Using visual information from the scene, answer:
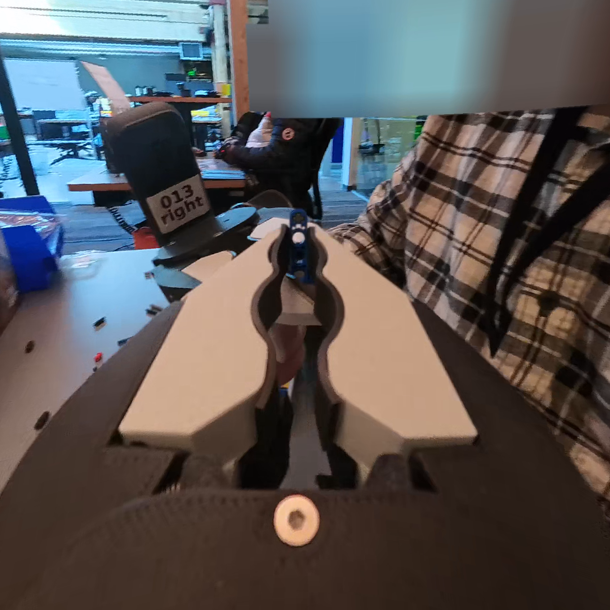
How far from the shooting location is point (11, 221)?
0.56m

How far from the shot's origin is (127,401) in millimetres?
71

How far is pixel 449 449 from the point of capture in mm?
65

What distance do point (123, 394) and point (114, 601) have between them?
0.03m

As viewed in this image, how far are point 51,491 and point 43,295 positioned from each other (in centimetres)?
58.3

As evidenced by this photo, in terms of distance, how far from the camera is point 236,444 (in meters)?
0.07

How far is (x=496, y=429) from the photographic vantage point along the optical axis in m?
0.07

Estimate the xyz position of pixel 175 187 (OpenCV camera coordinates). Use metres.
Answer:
(-0.087, -0.080, 0.235)

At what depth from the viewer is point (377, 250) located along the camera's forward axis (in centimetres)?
43.4

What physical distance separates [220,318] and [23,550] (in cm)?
5.1

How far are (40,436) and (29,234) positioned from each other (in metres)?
0.56

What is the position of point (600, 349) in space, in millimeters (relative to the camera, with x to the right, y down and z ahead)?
(153, 21, 194)

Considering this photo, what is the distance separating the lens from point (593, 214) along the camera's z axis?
0.633 feet

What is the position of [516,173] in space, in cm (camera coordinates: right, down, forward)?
(13.4, -8.4, 22.3)

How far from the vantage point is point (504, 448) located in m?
0.07

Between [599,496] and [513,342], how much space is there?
90 mm

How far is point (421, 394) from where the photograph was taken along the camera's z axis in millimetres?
73

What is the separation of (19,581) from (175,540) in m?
0.02
